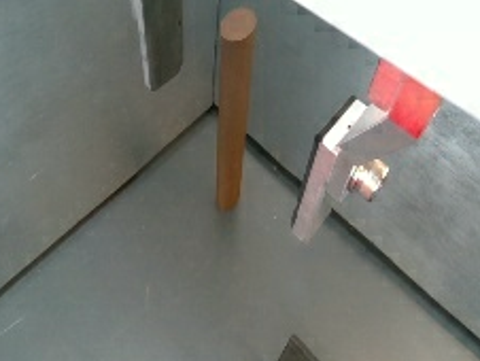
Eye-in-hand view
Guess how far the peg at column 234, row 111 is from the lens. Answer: approx. 26.4cm
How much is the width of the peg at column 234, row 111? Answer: approx. 2.4cm
